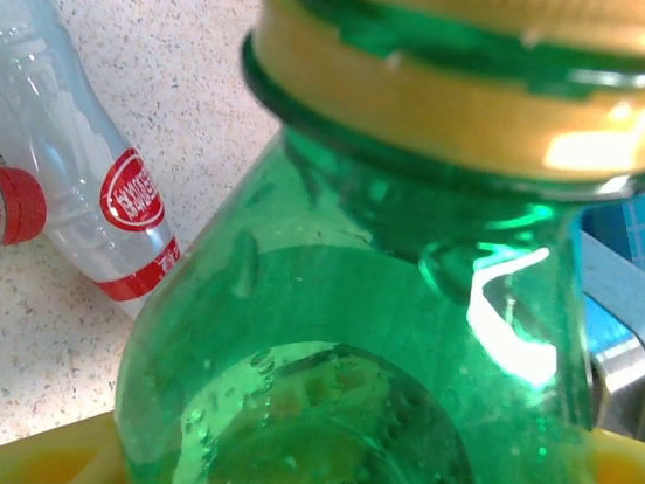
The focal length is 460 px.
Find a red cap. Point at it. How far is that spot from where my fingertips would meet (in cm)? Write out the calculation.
Where the fingertips would meet: pixel (327, 424), depth ≈ 9.3 cm
Red cap: pixel (21, 191), depth ≈ 17.0 cm
Forward = object depth − fingertip depth = 17.0 − 9.3 = 7.7 cm
Right of the fingertips ≈ -11.4 cm
Down from the fingertips ≈ -5.9 cm
Total distance = √(forward² + right² + down²) = √(7.7² + (-11.4)² + (-5.9)²) = 15.0 cm
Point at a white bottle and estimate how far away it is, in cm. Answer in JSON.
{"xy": [19, 83], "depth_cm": 16.7}
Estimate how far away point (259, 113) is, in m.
0.416
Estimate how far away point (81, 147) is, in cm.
18.5
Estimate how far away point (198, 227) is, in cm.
31.8
